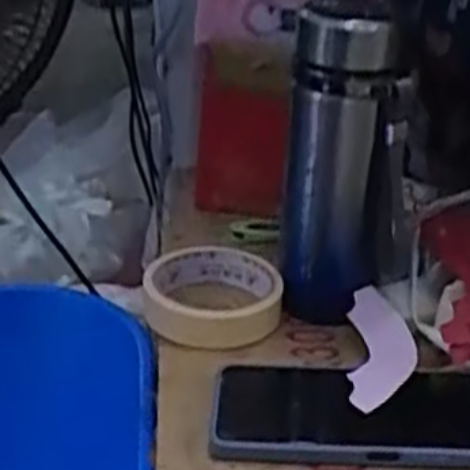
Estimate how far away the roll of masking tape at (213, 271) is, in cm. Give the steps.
Endpoints: (143, 297), (282, 297)
Real size ≈ 9.5 cm
Size in pixels = 282 - 143 = 139 px
Focal length ≈ 970 px
Distance = focal length * real size / size in pixels = 970 * 9.5 / 139 = 66.3 cm
